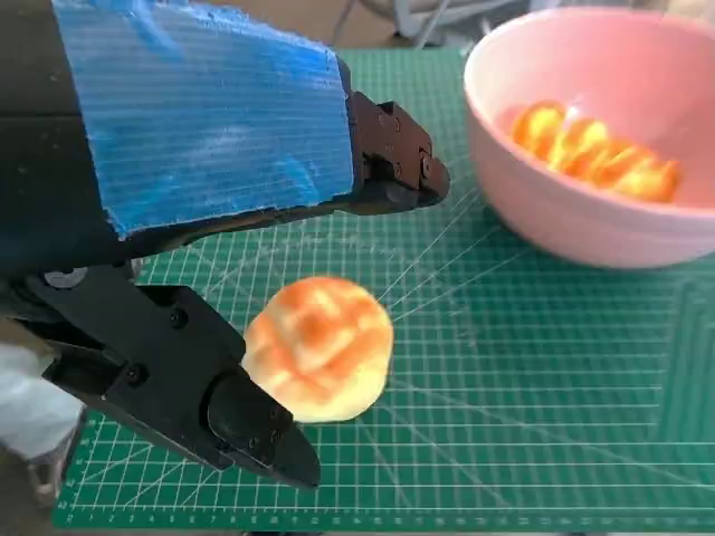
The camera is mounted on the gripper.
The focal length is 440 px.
From where the picture was taken, the oblong glazed bread located at (592,147) is about 279 mm away.
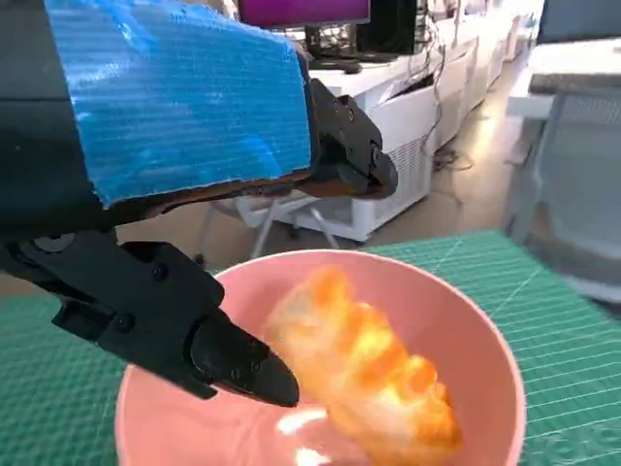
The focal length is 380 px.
From where the picture was taken, point (266,215) is about 1187 mm away.
